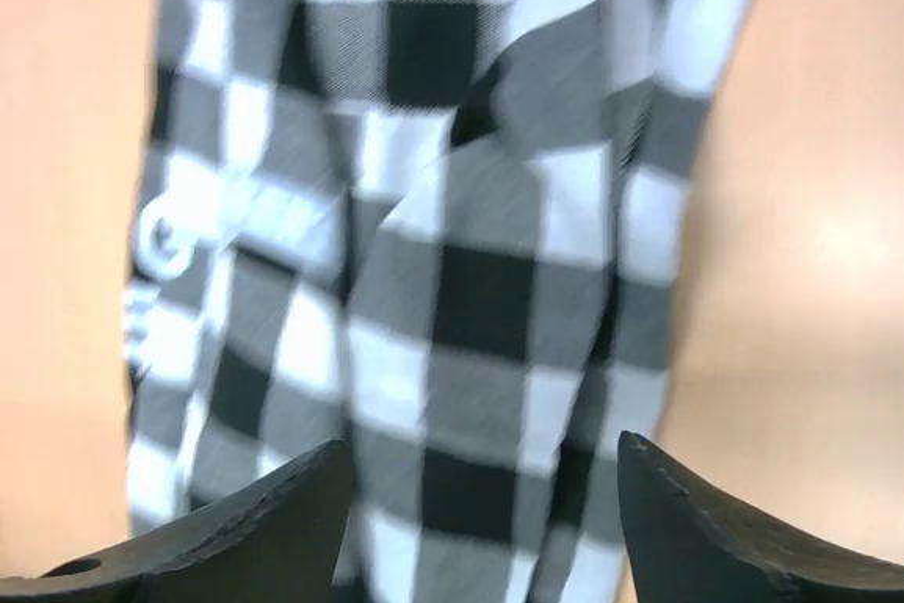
Q: Is the fingertip distance to the cloth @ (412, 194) shorter than 20 cm?
A: yes
